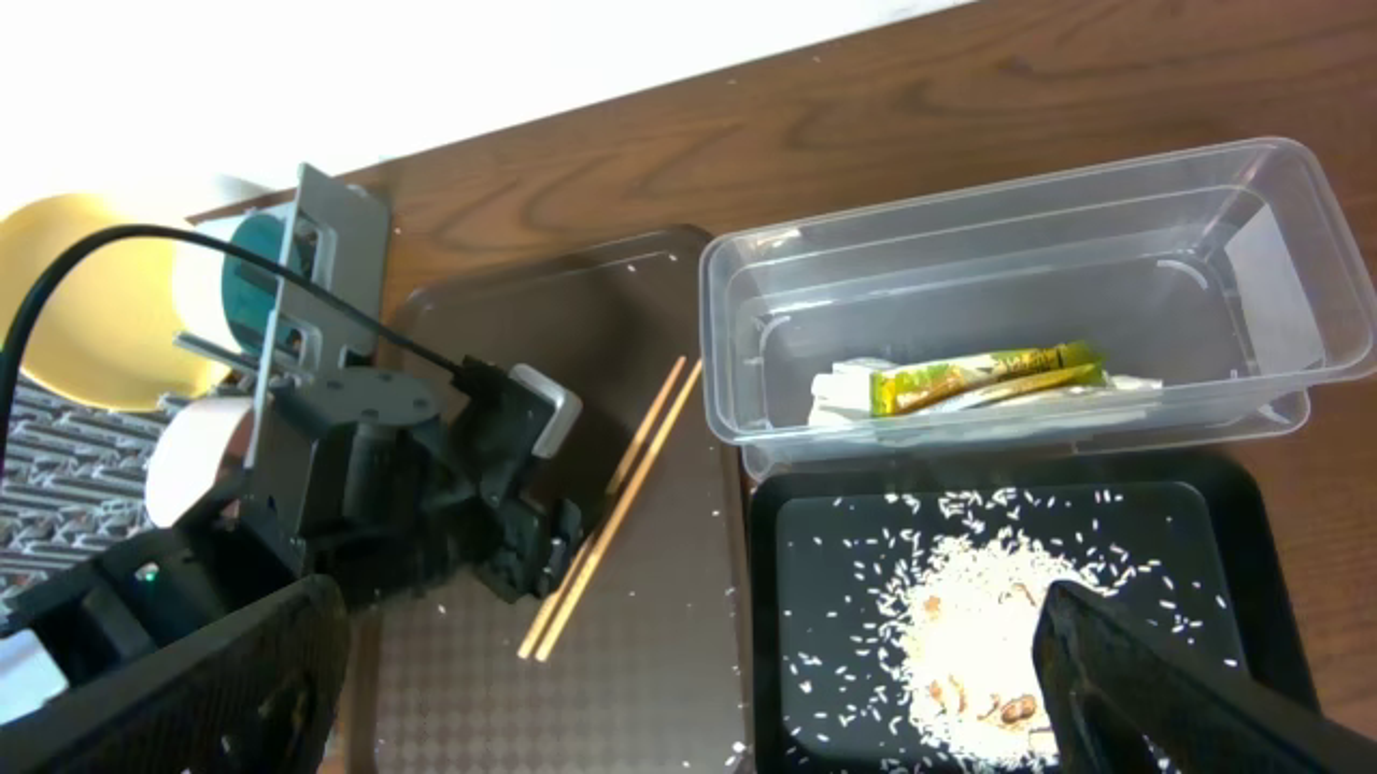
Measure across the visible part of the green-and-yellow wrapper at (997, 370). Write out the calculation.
Actual size ≈ 12.9 cm
Opposite edges: (872, 396), (1094, 351)
Size in pixels = √((1094 - 872)² + (396 - 351)²) = 227 px
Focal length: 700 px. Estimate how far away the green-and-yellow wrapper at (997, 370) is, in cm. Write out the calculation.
Distance = focal length × actual size / size in pixels = 700 × 12.9 / 227 = 39.8 cm
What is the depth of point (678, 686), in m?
0.443
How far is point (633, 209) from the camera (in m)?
0.583
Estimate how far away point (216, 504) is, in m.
0.321
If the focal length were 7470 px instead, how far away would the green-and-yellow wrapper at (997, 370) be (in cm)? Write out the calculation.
Distance = focal length × actual size / size in pixels = 7470 × 12.9 / 227 = 424.5 cm
